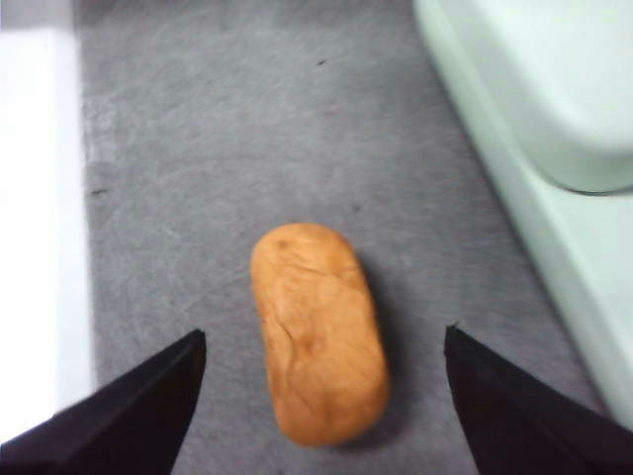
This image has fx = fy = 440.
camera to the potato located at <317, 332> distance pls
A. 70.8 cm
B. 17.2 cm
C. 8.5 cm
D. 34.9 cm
B.
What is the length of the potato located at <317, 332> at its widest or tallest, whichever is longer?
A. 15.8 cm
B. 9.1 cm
B.
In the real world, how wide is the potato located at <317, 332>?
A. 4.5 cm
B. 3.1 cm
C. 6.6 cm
A.
